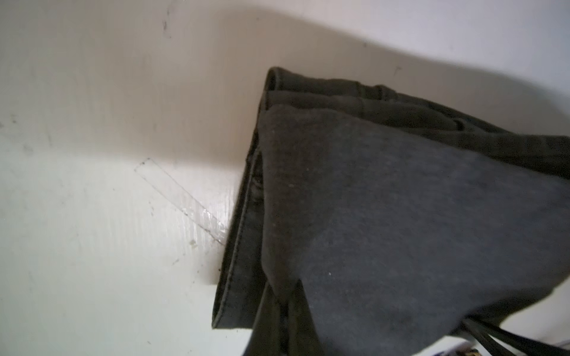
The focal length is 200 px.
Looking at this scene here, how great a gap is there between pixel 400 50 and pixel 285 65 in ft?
0.240

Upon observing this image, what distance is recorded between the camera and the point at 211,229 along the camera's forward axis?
5.50 inches

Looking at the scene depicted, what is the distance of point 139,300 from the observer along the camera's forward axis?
147 millimetres

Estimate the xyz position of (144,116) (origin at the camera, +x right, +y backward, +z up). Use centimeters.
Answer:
(-7.5, -10.7, 3.1)

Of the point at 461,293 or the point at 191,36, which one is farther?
the point at 461,293

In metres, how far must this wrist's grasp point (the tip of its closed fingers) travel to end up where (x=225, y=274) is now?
0.072

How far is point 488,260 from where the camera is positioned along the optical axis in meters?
0.149

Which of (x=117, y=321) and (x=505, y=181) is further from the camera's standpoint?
(x=117, y=321)

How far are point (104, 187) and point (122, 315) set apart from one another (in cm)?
9.9

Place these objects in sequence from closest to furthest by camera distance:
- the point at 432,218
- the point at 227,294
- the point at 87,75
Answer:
the point at 87,75, the point at 432,218, the point at 227,294

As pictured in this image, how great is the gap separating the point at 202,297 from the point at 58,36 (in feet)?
0.554

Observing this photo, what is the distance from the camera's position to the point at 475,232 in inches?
5.26

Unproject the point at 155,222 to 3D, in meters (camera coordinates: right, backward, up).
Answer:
(-0.083, -0.129, -0.028)

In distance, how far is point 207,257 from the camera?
147mm

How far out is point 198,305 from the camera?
162 millimetres

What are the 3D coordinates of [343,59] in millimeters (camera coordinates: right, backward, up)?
(35, -117, 65)

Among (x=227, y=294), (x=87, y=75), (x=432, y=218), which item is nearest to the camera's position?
(x=87, y=75)

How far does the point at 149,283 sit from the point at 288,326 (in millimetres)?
126

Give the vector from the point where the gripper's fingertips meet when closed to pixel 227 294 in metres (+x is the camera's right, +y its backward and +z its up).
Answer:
(-0.041, -0.052, -0.030)

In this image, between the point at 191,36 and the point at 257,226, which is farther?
the point at 257,226

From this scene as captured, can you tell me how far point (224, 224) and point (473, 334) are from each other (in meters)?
0.238

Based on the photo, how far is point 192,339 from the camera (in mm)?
174

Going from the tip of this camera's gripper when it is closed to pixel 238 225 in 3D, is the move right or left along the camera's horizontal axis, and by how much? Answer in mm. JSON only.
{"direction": "left", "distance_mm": 31}

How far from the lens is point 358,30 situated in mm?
114

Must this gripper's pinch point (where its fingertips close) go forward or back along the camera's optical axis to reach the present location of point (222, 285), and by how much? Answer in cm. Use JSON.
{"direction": "forward", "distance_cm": 5.9}

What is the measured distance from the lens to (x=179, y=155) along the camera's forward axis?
0.117 m

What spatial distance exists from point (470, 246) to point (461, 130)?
7.6 cm
